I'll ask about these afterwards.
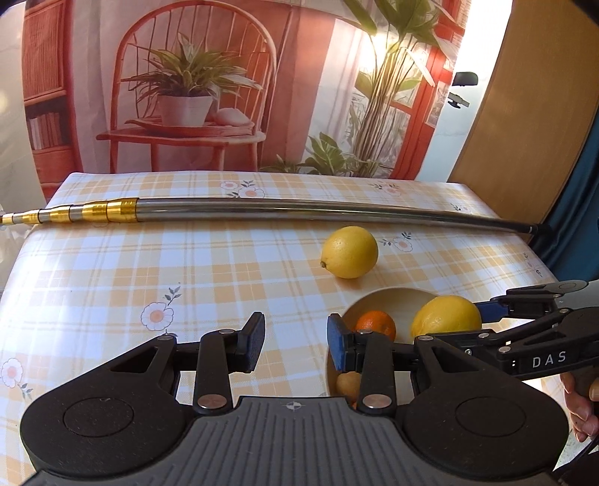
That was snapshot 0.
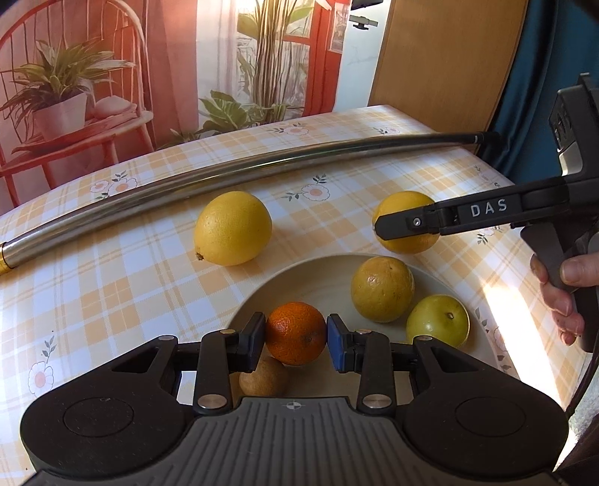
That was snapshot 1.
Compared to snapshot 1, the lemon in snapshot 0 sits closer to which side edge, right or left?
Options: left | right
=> right
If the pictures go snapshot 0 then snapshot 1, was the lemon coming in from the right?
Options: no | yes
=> yes
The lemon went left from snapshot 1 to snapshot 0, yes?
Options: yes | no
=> no
